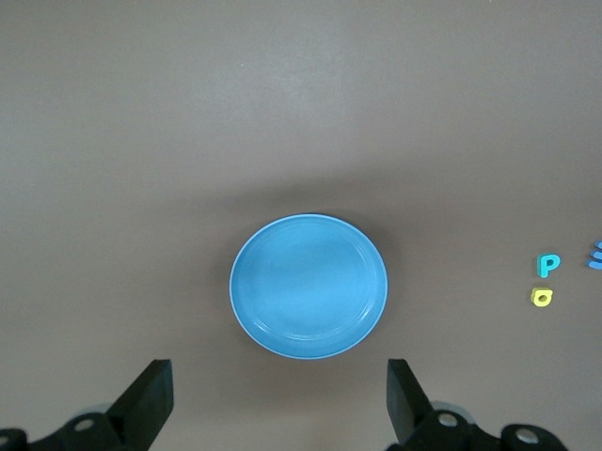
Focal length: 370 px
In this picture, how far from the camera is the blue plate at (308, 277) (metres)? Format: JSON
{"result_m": 0.471}

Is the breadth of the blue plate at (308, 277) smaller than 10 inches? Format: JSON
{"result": true}

